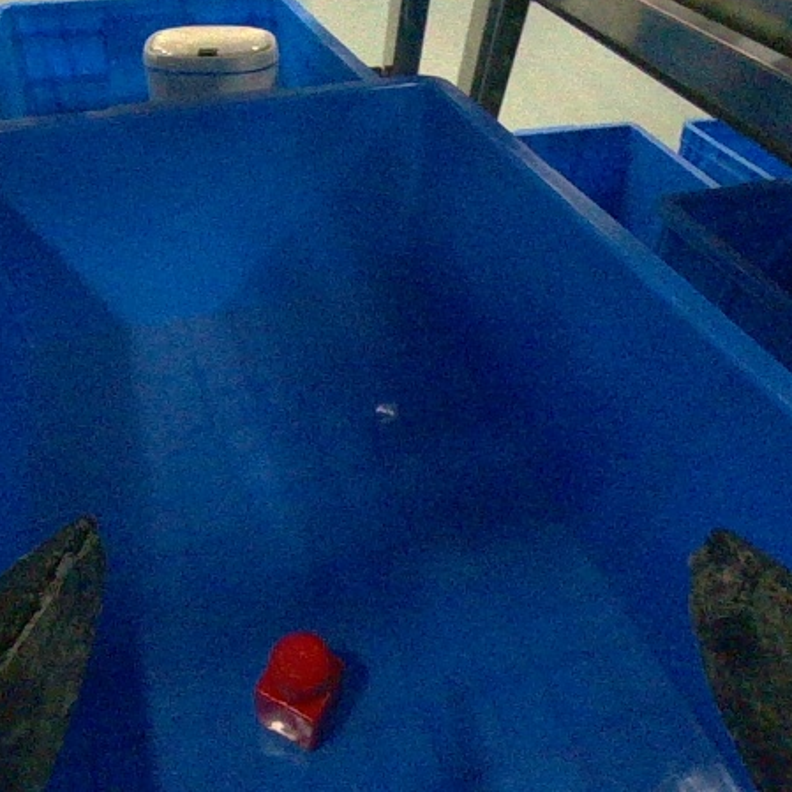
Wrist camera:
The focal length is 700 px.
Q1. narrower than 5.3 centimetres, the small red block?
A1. Yes

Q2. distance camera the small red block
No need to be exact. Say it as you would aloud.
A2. Thirty centimetres

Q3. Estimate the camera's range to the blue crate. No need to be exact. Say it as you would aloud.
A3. Fifty-four centimetres

